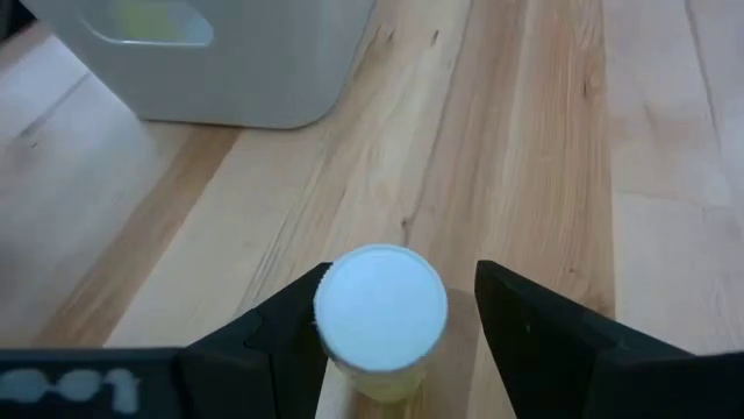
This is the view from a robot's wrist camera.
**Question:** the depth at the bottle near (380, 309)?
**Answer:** 8 centimeters

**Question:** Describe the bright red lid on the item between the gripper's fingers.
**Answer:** The lid isn't red; it is white and round.

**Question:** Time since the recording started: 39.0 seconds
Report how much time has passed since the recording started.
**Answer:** 39.0 seconds

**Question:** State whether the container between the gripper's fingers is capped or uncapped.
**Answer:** Capped

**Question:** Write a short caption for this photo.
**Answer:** A robot gripper reaches around a small capped container on a wooden surface.

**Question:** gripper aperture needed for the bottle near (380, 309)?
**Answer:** 3 centimeters

